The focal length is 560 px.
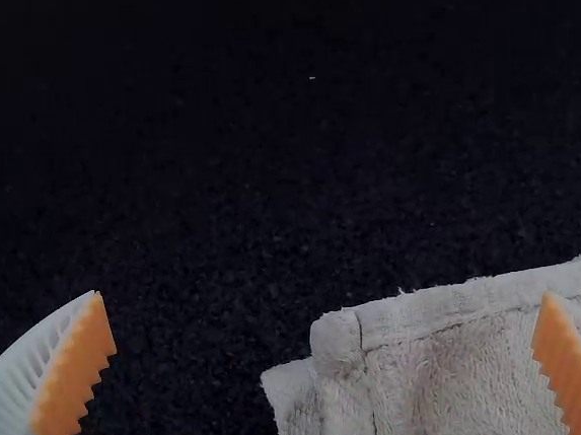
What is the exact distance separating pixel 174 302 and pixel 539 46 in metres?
0.200

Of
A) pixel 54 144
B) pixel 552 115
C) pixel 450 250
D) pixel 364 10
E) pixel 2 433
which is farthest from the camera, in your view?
pixel 364 10

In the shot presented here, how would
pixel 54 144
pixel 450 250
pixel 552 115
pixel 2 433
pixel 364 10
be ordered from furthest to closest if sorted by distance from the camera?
pixel 364 10
pixel 54 144
pixel 552 115
pixel 450 250
pixel 2 433

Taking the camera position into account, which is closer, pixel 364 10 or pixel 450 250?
pixel 450 250

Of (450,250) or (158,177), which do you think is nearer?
(450,250)

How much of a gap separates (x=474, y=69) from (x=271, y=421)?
0.168 m

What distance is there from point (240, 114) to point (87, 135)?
0.233ft

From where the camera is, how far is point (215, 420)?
6.33 inches

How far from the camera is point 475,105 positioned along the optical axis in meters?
0.216

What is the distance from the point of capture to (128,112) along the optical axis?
23.6 centimetres

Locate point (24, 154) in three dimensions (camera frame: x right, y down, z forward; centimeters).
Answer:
(-12.6, -2.9, 23.1)

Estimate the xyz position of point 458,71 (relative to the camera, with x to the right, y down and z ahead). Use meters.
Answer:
(0.073, -0.064, 0.228)

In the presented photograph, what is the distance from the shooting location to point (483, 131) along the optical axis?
209 millimetres

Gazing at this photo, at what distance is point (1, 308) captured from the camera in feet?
0.620

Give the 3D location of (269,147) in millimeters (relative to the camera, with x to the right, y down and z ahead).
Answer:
(-8, -27, 215)

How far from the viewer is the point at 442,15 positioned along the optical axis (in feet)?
0.819

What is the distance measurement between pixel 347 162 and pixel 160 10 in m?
0.147

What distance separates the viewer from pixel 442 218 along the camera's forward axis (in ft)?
0.622

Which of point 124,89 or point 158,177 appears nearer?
point 158,177

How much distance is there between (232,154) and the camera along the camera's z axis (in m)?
0.215

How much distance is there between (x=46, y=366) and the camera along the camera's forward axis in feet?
0.311

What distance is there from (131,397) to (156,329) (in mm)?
26
